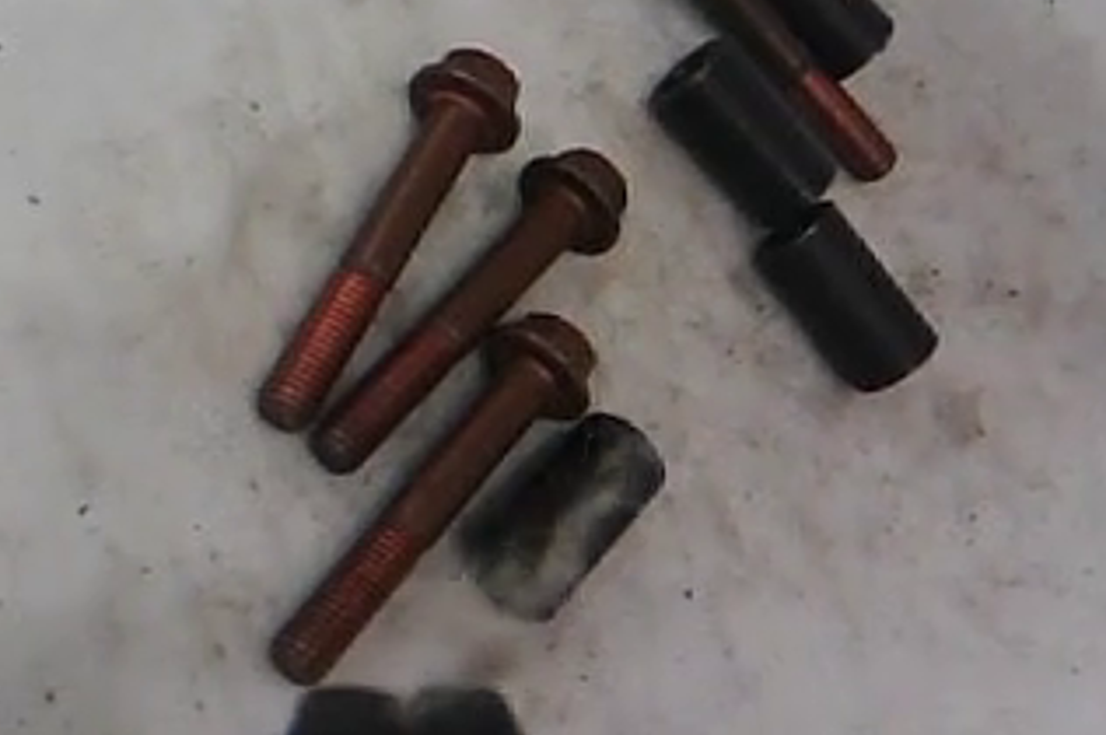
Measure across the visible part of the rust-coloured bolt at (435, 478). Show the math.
Real size ~ 7.2 cm
Edges: (270, 648), (575, 334)
Size in the image = sqrt((575 - 270)**2 + (648 - 334)**2) = 438 px
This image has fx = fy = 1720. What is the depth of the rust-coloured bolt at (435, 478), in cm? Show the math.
Depth = focal length * real size / size in the image = 1720 * 7.2 / 438 = 28.3 cm
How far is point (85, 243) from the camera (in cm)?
26.2
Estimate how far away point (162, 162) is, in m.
0.273
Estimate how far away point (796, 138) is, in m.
0.321
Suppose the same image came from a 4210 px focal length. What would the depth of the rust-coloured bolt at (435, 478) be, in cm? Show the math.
Depth = focal length * real size / size in the image = 4210 * 7.2 / 438 = 69.2 cm
